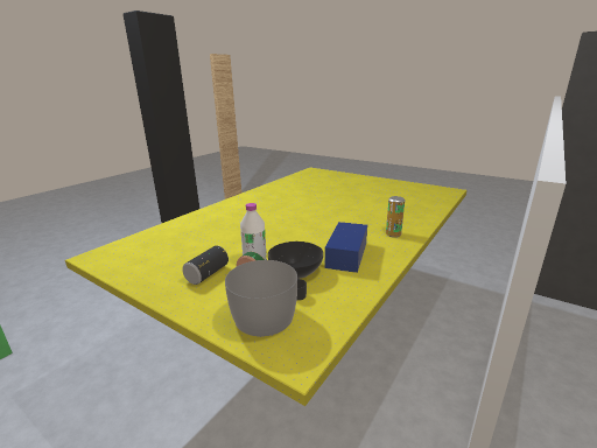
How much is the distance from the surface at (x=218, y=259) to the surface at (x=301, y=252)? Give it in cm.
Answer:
around 24.5 centimetres
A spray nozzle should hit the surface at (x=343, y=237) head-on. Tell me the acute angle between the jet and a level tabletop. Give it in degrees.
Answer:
around 90°
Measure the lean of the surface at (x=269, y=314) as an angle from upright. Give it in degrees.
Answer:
around 5°
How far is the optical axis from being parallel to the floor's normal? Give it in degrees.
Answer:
around 67°
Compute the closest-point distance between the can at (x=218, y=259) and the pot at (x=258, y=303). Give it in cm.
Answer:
around 14.1 centimetres
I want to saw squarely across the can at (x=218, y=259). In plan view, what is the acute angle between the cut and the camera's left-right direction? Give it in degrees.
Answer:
around 29°
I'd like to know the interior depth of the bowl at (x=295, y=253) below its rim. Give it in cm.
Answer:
around 5.4 centimetres
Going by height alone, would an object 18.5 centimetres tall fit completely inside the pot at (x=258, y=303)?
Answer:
no
